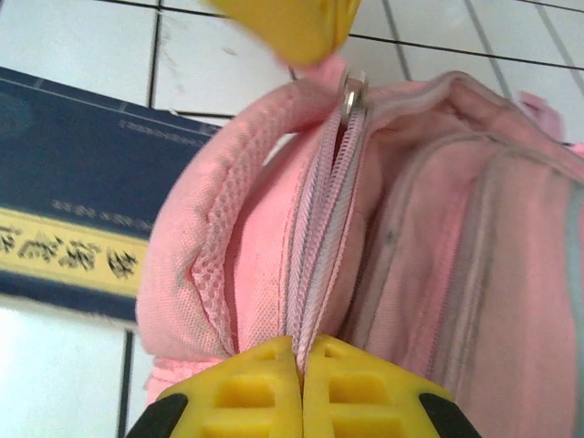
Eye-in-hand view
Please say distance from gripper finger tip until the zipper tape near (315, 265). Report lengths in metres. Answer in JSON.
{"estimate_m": 0.024}
